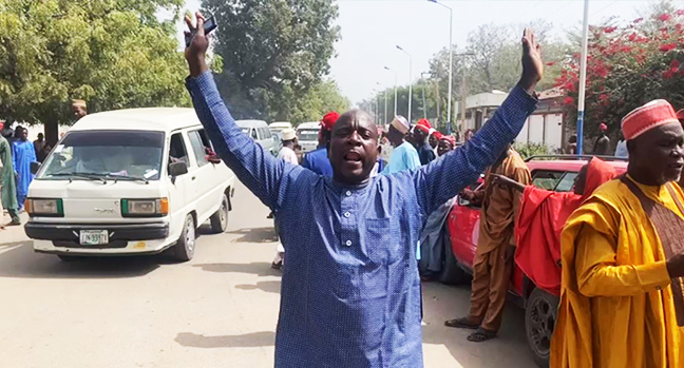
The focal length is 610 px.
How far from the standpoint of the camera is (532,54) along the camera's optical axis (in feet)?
7.00

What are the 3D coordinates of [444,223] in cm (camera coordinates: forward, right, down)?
(690, 116, 44)

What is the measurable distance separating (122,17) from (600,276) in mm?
12823

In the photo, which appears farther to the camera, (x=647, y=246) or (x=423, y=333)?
(x=423, y=333)

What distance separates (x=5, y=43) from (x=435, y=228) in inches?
346

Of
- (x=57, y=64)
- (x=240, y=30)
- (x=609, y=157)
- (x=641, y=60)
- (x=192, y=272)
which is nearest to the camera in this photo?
(x=609, y=157)

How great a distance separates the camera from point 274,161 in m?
2.17

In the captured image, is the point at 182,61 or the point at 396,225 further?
the point at 182,61

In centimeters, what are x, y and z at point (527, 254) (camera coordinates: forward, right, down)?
(419, 127, 48)

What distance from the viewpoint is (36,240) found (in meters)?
7.17

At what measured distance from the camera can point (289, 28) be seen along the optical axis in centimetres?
4298

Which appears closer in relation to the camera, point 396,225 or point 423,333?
point 396,225

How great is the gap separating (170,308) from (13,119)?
1001 centimetres

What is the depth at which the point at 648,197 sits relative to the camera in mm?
2377

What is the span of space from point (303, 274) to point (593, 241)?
111 centimetres

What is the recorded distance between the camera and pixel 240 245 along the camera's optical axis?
9.26 meters

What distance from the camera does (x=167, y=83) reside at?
15830mm

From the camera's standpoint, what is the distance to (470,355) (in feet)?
15.7

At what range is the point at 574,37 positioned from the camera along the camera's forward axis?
94.5 ft

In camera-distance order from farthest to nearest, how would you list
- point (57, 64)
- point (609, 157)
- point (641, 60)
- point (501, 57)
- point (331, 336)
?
point (501, 57)
point (641, 60)
point (57, 64)
point (609, 157)
point (331, 336)

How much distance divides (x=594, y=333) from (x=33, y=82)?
38.6ft

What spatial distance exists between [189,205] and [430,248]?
10.6ft

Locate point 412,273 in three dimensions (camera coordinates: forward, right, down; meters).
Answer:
(2.15, 0.25, 0.32)
